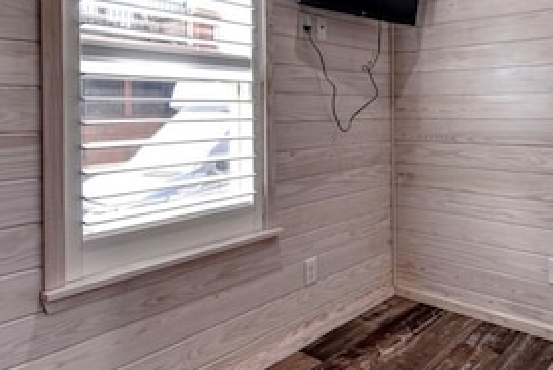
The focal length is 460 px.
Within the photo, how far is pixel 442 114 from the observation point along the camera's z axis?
2.43 m

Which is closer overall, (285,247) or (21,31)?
(21,31)

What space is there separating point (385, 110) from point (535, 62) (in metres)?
0.91

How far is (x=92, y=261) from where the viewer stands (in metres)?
1.74

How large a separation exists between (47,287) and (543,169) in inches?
80.2

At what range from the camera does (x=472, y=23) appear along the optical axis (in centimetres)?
221

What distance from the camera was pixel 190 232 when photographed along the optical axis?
1.96 metres

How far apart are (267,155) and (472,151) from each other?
1104 millimetres

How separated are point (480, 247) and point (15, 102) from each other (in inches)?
83.6

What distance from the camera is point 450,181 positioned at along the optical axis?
8.12 feet

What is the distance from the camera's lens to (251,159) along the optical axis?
2106mm

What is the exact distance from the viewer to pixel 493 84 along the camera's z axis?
7.14 feet

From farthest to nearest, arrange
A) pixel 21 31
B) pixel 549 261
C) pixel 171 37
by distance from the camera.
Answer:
pixel 549 261 > pixel 171 37 > pixel 21 31

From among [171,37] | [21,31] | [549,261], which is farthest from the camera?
[549,261]

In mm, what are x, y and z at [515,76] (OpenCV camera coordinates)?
(1207, -546, 2076)

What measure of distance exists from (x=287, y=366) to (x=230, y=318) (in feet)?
1.17

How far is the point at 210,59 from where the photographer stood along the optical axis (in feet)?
6.28

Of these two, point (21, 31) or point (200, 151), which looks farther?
point (200, 151)

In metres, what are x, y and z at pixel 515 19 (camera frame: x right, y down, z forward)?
(1.20, -0.83, 2.03)

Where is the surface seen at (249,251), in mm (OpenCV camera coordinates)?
(-82, 266, 2154)

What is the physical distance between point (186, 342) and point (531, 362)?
1.48 metres

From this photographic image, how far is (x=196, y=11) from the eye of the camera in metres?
1.83

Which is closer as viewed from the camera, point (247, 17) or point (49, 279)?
point (49, 279)
